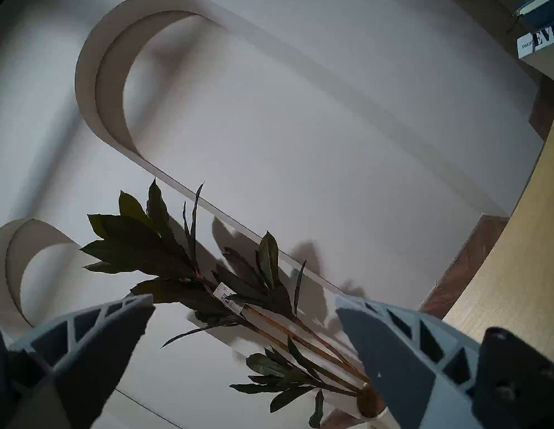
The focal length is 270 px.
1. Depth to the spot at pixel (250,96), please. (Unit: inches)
In this image, the depth of the spot at pixel (250,96) is roughly 52.1 inches.
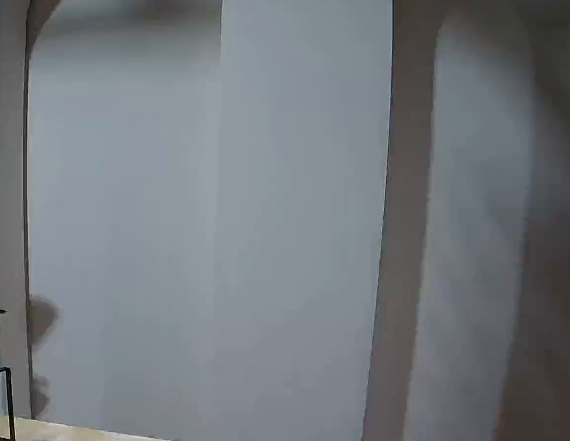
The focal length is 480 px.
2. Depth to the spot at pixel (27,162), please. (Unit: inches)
In this image, the depth of the spot at pixel (27,162) is roughly 68.4 inches.
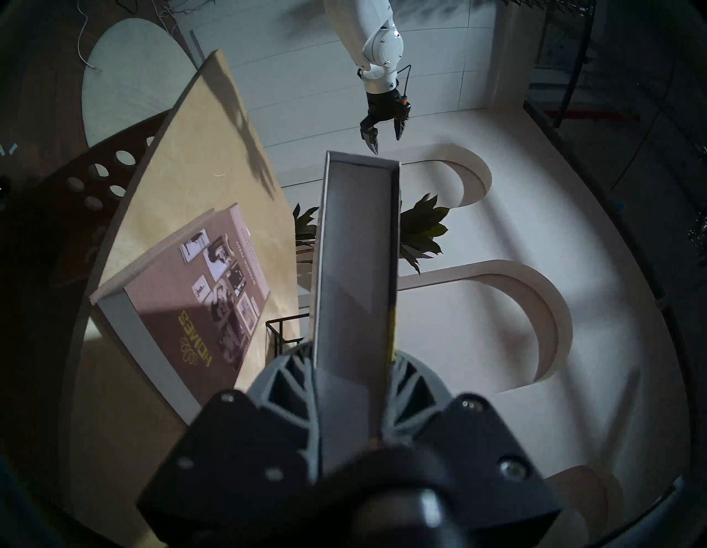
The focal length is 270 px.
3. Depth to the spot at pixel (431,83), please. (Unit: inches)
In this image, the depth of the spot at pixel (431,83) is roughly 88.9 inches.
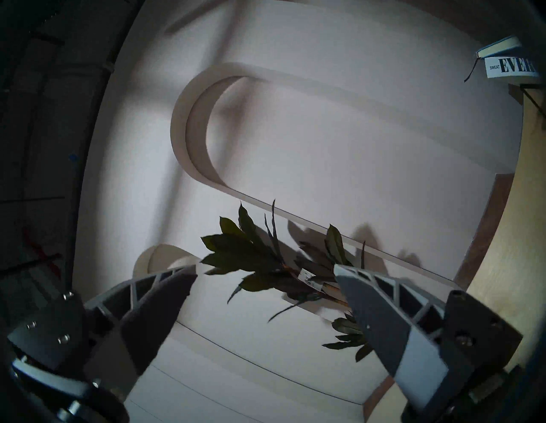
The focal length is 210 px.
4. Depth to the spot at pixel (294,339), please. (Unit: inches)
In this image, the depth of the spot at pixel (294,339) is roughly 58.4 inches.
